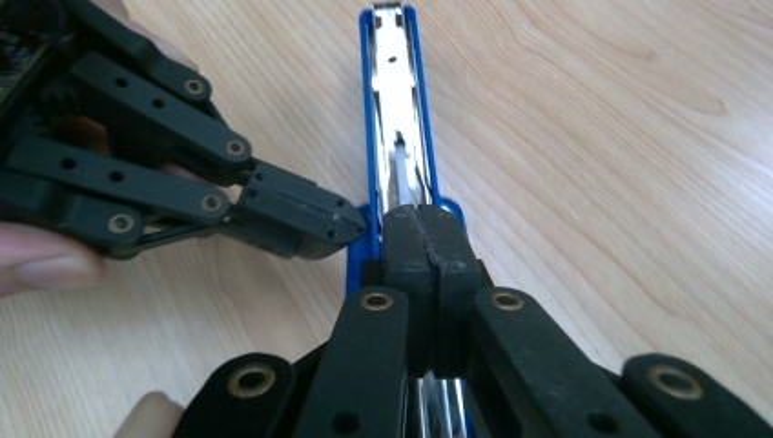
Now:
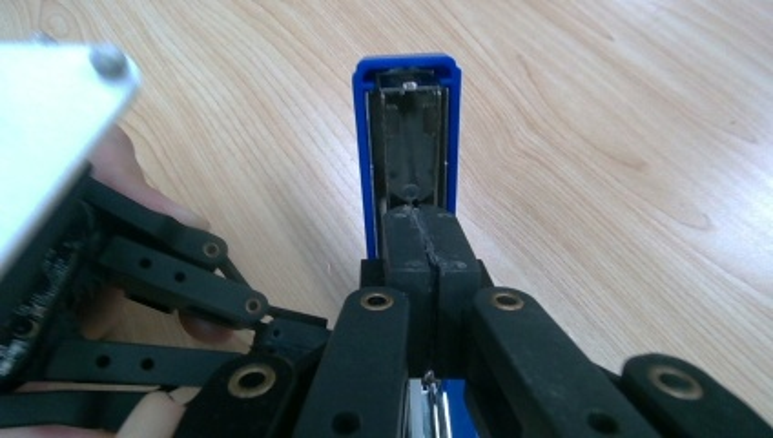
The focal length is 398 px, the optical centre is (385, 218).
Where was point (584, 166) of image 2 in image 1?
[589, 59]
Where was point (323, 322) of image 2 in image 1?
[313, 183]
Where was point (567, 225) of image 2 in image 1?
[572, 114]
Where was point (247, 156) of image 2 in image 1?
[244, 62]
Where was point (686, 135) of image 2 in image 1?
[700, 25]
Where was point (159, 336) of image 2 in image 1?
hidden
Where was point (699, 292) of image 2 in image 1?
[710, 174]
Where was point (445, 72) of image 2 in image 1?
moved
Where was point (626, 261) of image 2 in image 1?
[633, 147]
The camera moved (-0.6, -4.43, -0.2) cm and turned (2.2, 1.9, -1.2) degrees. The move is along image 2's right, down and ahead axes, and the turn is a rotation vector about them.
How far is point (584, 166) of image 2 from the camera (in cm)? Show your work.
In image 1: (589, 59)
Lens distortion: small
Without the rotation = (589, 59) rotated by (-2.2, -1.9, 1.2) degrees = (573, 83)
Shift in y = 83 - 166 = -83 px
Pixels from centre = 83 - 218 = -135 px
Depth = (focal length · move down - pixels from centre · move ahead) / shift = (398 · (-4.43) - (-135) · (-0.2)) / (-83) = (-1763.14 - 27) / (-83) = -1790.14 / (-83) = 21.6 cm
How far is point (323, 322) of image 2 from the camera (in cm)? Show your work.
In image 1: (313, 183)
Lens distortion: small
Without the rotation = (313, 183) rotated by (-2.2, -1.9, 1.2) degrees = (300, 197)
Shift in y = 197 - 322 = -125 px
Pixels from centre = 197 - 218 = -21 px
Depth = (focal length · move down - pixels from centre · move ahead) / shift = (398 · (-4.43) - (-21) · (-0.2)) / (-125) = (-1763.14 - 4.2) / (-125) = -1767.34 / (-125) = 14.1 cm
